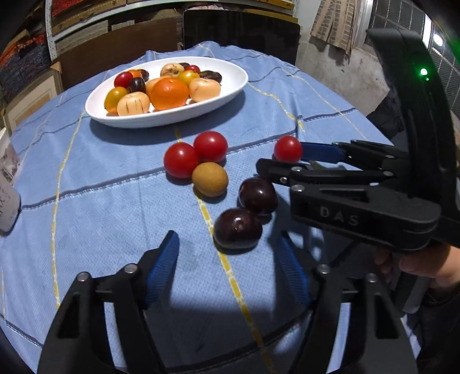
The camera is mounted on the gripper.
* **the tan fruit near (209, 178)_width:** 29 mm.
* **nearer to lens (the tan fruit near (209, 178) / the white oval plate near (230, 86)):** The tan fruit.
